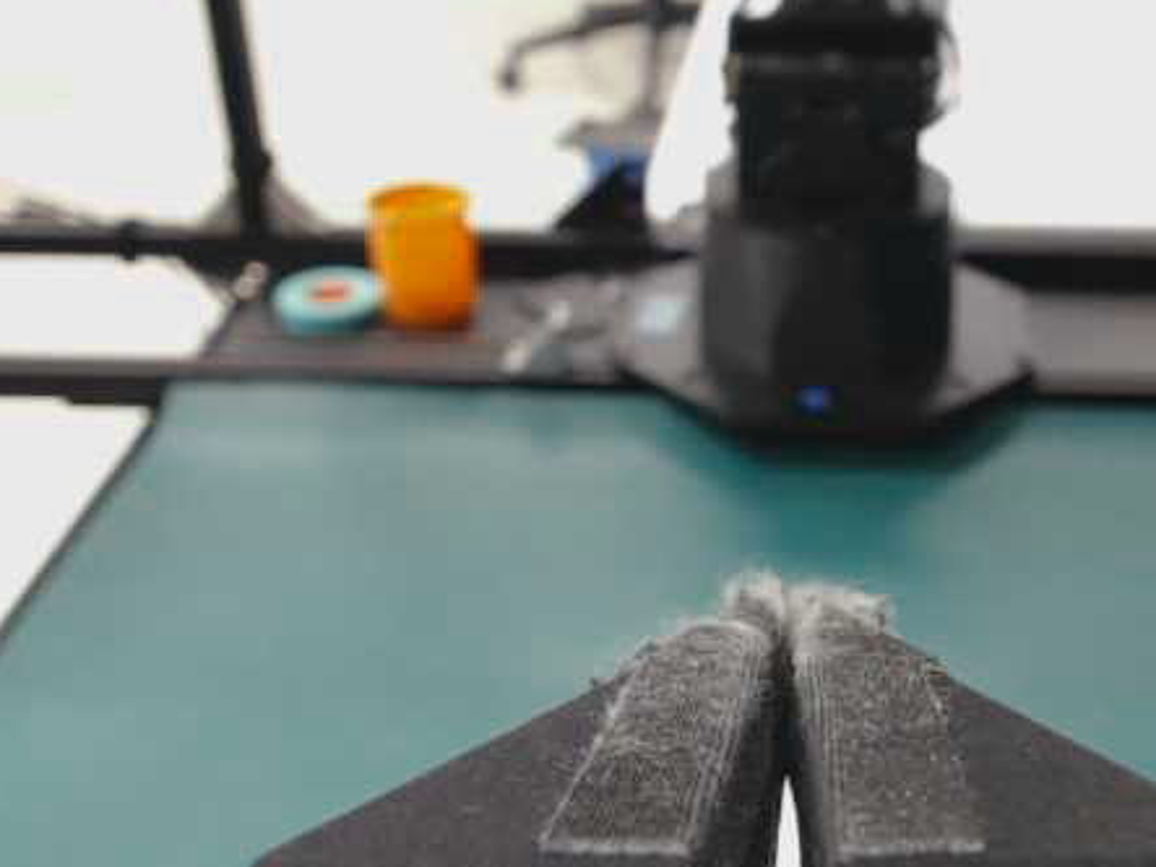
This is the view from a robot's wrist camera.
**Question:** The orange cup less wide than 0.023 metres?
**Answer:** no

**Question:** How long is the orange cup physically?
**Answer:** 0.079 metres

